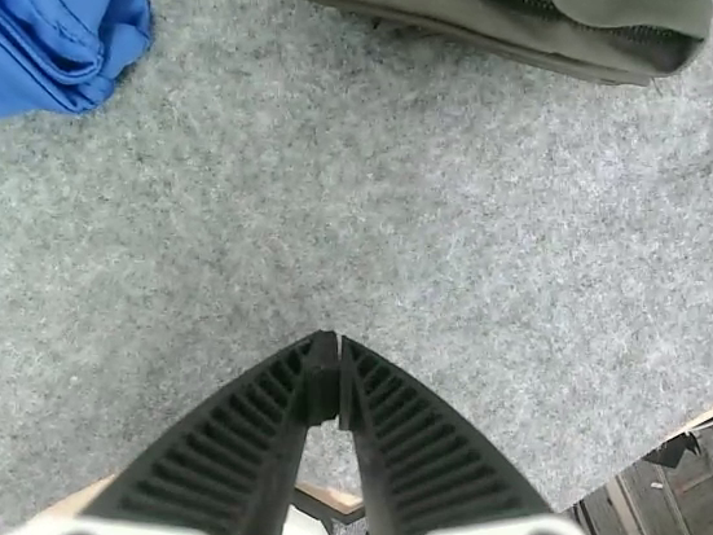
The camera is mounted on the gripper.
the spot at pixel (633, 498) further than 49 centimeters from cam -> yes
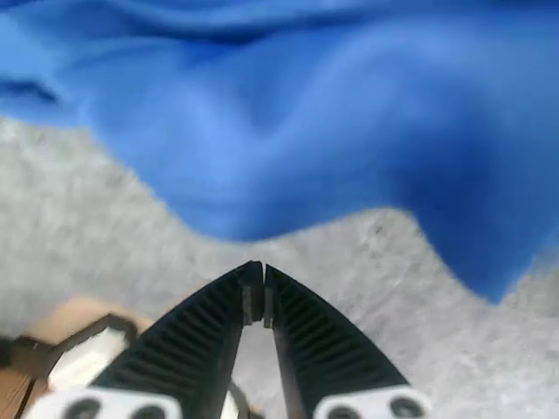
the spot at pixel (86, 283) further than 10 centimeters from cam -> yes
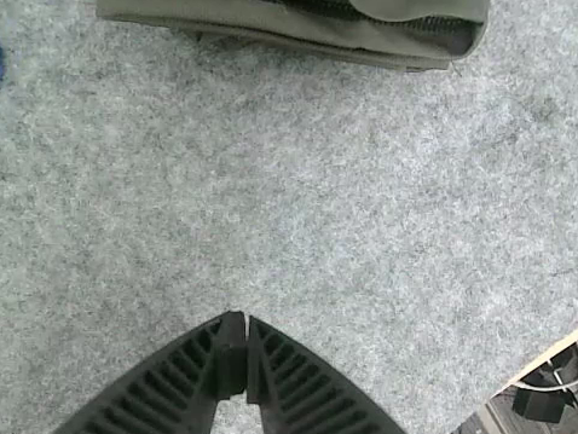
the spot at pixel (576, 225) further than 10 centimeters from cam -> yes
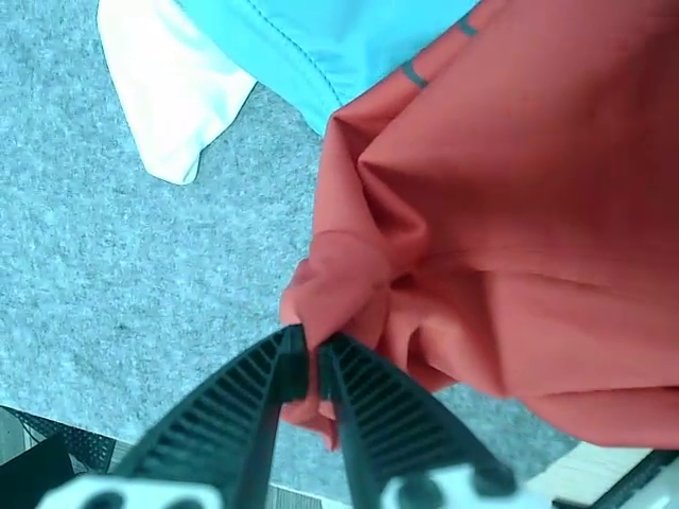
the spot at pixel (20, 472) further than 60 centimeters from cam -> yes
